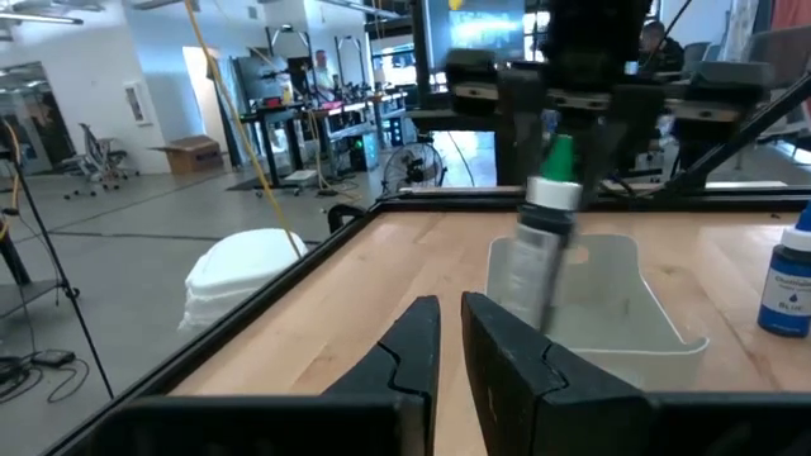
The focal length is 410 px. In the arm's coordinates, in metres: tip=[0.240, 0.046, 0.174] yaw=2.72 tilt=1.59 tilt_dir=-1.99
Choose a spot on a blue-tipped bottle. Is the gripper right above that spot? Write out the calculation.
Blue-tipped bottle: pixel (783, 317)
Where the gripper would land: below the image
Error right in the image: about 0.300 m
Error up in the image: about 0.215 m
Image right, in the arm's axes = (cos(yaw), sin(yaw)) = (cos(2.72), sin(2.72)) = (-0.912, 0.409)
Image up, in the arm's axes = (-sin(yaw), cos(yaw)) = (-0.409, -0.912)
Move = error right * image right + error up * image up = 0.300 * (-0.912, 0.409) + 0.215 * (-0.409, -0.912) = (-0.362, -0.073) m
Target = tip + move = (0.240, 0.046) + (-0.362, -0.073) = (-0.122, -0.027) m
Distance to move = sqrt((-0.362)^2 + (-0.073)^2) = 0.369 m
Lined up (within 0.02 m)? 0.369 >= 0.02, so no
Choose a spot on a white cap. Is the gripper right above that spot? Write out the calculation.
White cap: pixel (550, 194)
Where the gripper would land: below the image
Error right in the image: about 0.068 m
Error up in the image: about 0.126 m
Image right, in the arm's axes = (cos(yaw), sin(yaw)) = (cos(2.72), sin(2.72)) = (-0.912, 0.409)
Image up, in the arm's axes = (-sin(yaw), cos(yaw)) = (-0.409, -0.912)
Move = error right * image right + error up * image up = 0.068 * (-0.912, 0.409) + 0.126 * (-0.409, -0.912) = (-0.114, -0.087) m
Target = tip + move = (0.240, 0.046) + (-0.114, -0.087) = (0.126, -0.041) m
Distance to move = sqrt((-0.114)^2 + (-0.087)^2) = 0.143 m
Lined up (within 0.02 m)? 0.143 >= 0.02, so no
